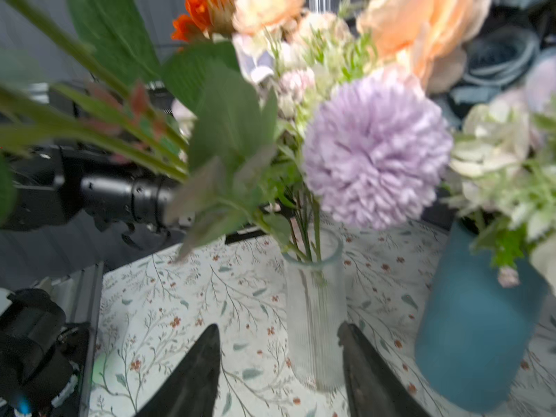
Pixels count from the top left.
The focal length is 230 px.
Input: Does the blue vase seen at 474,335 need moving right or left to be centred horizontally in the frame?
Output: left
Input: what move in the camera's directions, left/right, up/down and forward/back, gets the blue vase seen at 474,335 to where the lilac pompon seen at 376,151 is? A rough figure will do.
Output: left 152 mm; up 141 mm; back 138 mm
